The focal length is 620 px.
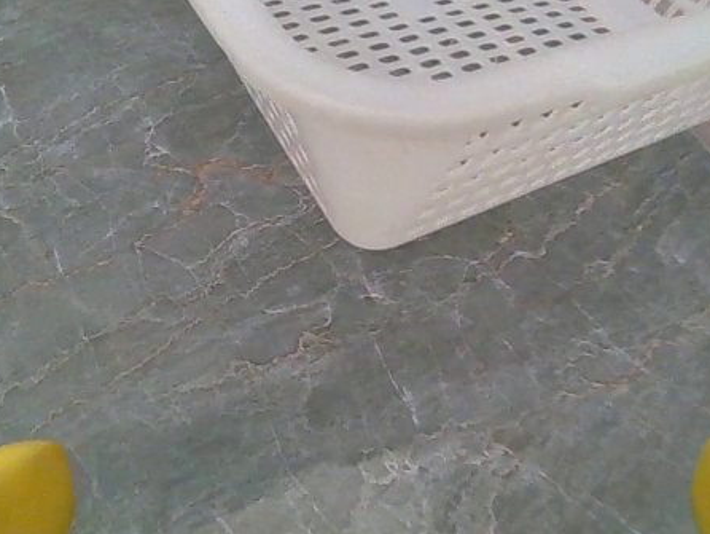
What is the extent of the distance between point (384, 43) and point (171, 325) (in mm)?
159

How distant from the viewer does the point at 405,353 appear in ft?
0.658

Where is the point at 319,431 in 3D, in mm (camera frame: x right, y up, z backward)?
(-10, -48, -185)

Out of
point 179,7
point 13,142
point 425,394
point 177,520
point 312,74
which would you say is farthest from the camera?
point 179,7

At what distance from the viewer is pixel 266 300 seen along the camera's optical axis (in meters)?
0.208

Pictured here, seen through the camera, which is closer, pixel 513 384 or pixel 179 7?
pixel 513 384

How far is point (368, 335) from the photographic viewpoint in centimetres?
20.3

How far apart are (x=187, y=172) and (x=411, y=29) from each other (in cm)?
12.6

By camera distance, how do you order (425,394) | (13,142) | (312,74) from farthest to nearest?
(13,142)
(425,394)
(312,74)

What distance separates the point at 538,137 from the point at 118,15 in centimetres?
21.3

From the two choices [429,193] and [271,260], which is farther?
[271,260]

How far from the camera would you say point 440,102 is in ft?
0.360

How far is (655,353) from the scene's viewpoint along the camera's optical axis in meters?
0.206

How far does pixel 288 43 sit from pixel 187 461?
12.0 centimetres

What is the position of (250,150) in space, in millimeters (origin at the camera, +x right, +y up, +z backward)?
(-41, 46, -244)

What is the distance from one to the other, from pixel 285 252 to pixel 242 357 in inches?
1.63

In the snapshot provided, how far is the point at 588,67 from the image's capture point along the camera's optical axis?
4.69 inches

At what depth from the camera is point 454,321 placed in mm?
208

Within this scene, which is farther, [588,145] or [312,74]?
[588,145]

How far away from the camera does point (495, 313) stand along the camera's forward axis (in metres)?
0.211

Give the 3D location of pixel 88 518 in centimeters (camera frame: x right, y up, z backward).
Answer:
(-7.0, -6.6, -16.9)

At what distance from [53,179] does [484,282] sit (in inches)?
6.33

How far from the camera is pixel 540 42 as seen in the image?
285mm
